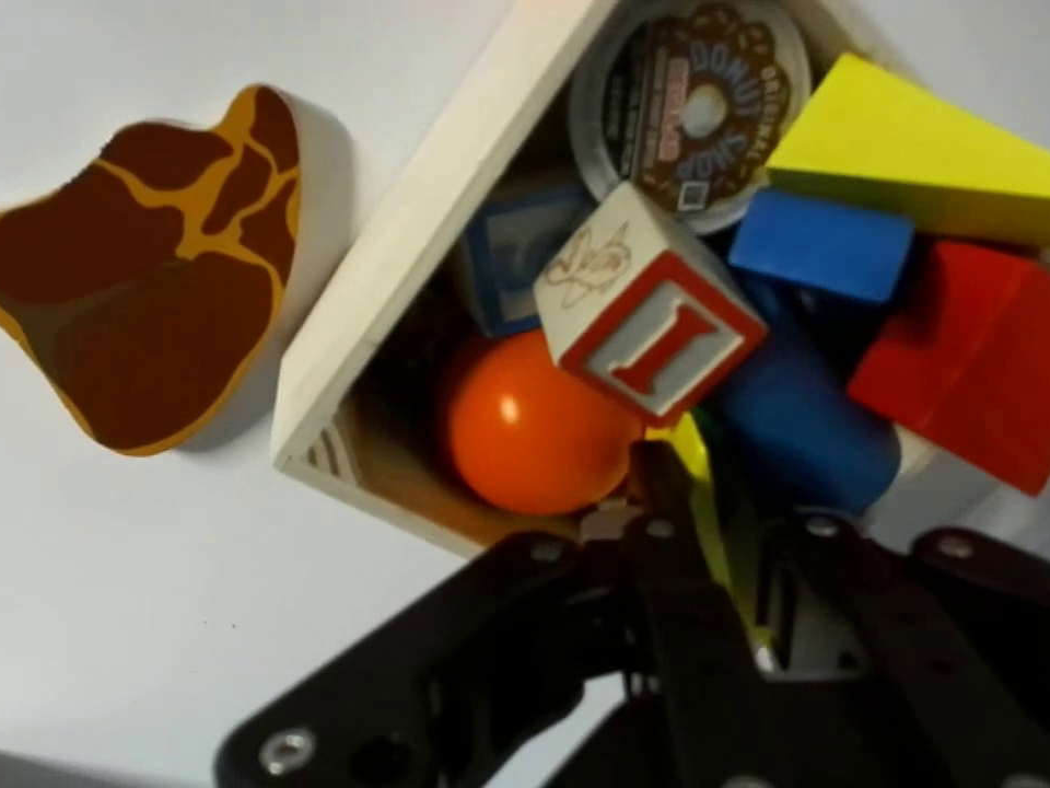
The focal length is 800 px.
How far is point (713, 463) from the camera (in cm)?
15.7
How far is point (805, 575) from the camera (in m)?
0.12
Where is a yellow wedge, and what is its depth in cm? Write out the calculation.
Location: (932, 153)
Opposite edges: (937, 233), (990, 122)
Span in pixels = sqrt((990 - 937)**2 + (233 - 122)**2) = 123 px
Actual span ~ 2.2 cm
Distance from the camera = focal length * actual span / span in pixels = 800 * 2.2 / 123 = 14.3 cm
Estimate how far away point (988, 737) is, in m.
0.08
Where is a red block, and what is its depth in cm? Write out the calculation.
Location: (996, 362)
Opposite edges: (945, 450), (1044, 264)
Span in pixels = sqrt((1044 - 945)**2 + (450 - 264)**2) = 211 px
Actual span ~ 3.8 cm
Distance from the camera = focal length * actual span / span in pixels = 800 * 3.8 / 211 = 14.4 cm
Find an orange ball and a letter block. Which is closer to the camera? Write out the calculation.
Orange ball: pixel (533, 428), depth ~ 16.9 cm
Letter block: pixel (652, 305), depth ~ 14.3 cm
Compare the depths: 14.3 < 16.9
Closer: letter block
